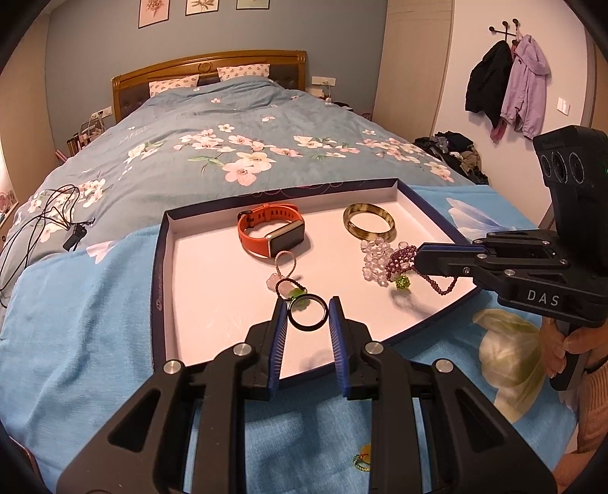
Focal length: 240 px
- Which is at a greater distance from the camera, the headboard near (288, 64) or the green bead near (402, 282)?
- the headboard
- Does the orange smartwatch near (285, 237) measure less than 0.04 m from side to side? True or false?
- false
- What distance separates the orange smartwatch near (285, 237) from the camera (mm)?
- approximately 211 mm
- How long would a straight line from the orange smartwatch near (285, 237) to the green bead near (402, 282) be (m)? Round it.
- approximately 0.11 m
